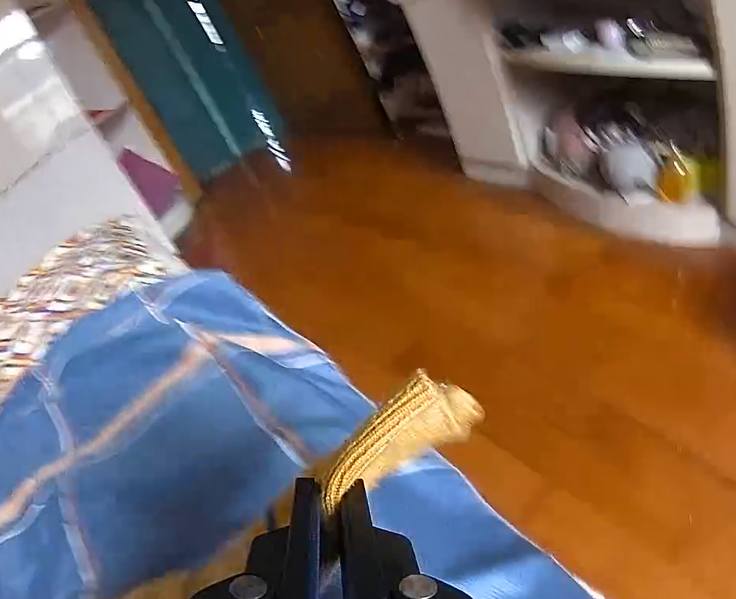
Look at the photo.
Find the depth of point (468,214).
1372 mm
Find the depth of point (292,369).
357 mm
Find the depth of point (152,361).
405 mm
Find the depth of point (188,396).
345 mm
Find the depth of point (318,147).
2462 mm
Find the depth of point (482,382).
885 mm
Please tell me the depth of point (206,10) as seen from the camera.
2599 mm
What's the distance between point (188,396) and point (152,361)?
86 mm
